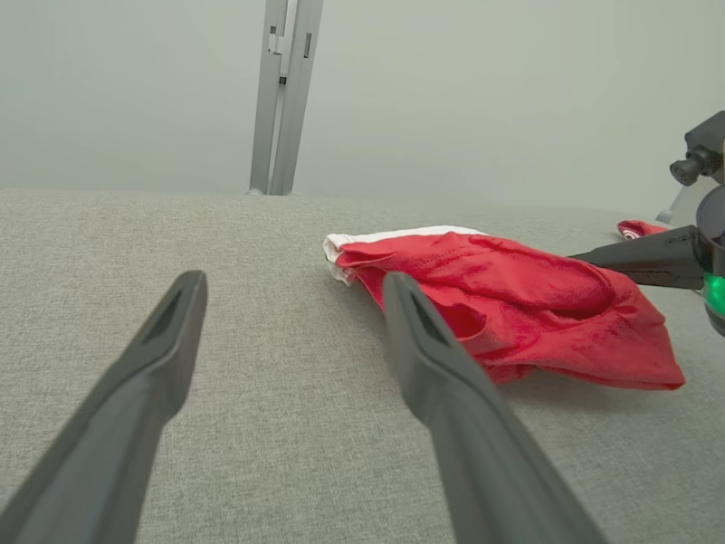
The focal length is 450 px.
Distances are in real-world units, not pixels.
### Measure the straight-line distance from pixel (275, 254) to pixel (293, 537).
Approx. 21.0 centimetres.

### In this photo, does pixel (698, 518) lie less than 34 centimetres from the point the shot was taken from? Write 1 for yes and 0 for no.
1

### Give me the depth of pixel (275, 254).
Approx. 34.7 centimetres.

